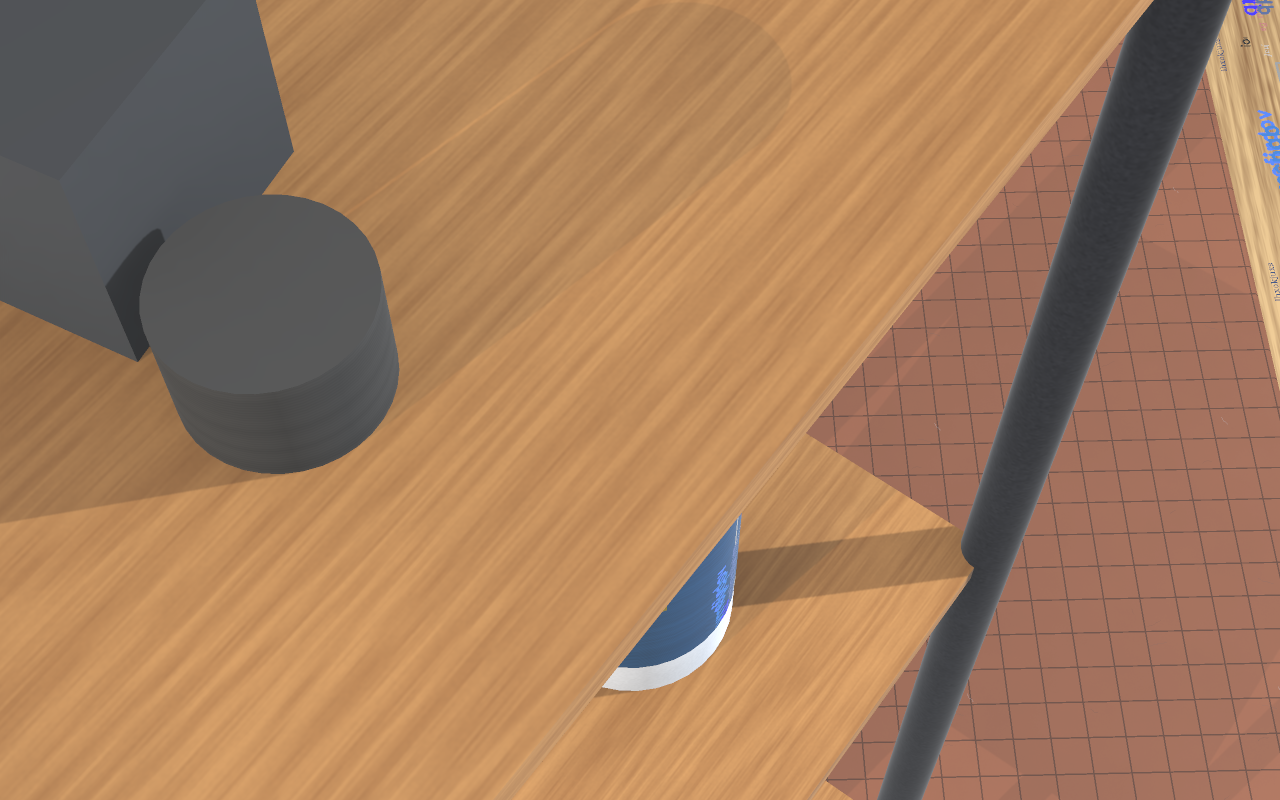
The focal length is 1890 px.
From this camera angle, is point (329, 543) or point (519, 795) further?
point (519, 795)

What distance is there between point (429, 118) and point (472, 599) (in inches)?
3.05

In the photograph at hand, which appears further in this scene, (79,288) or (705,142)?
(705,142)

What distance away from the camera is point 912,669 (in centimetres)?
97.3

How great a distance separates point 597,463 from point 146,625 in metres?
0.06

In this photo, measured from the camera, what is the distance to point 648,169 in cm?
27.0

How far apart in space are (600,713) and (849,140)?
0.761 ft

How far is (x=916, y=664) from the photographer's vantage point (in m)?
0.97

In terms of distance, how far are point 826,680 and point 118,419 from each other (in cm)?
26.2

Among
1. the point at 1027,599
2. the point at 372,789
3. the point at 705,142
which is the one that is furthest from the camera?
the point at 1027,599

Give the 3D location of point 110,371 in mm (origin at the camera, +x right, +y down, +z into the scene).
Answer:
(-71, -4, 253)

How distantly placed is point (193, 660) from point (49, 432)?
0.04 metres

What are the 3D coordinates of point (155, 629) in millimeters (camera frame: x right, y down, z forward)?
(-60, 28, 234)

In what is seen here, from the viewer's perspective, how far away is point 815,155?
0.27m

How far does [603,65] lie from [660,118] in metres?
0.01

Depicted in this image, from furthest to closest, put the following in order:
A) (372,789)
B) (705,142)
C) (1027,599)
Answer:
1. (1027,599)
2. (705,142)
3. (372,789)

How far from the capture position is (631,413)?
0.25m

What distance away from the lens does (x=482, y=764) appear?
8.85 inches

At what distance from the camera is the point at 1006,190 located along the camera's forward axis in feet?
3.71

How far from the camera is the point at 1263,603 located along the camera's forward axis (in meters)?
0.99

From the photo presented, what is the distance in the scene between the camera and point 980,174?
0.27m

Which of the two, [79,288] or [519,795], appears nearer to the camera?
[79,288]

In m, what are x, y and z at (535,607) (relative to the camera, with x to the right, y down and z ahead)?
(-0.013, 0.026, 0.235)
